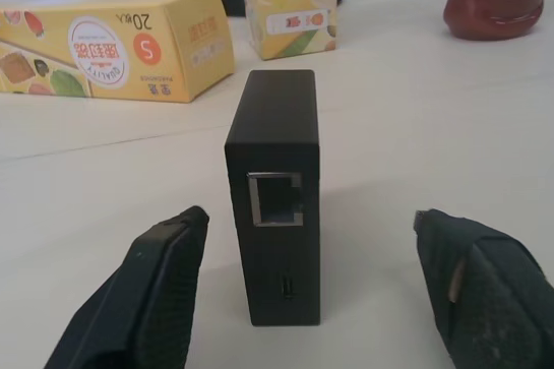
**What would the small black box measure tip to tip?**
78 mm

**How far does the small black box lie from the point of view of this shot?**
88 mm

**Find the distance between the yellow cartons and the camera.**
272 mm

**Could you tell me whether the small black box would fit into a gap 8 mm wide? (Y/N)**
N

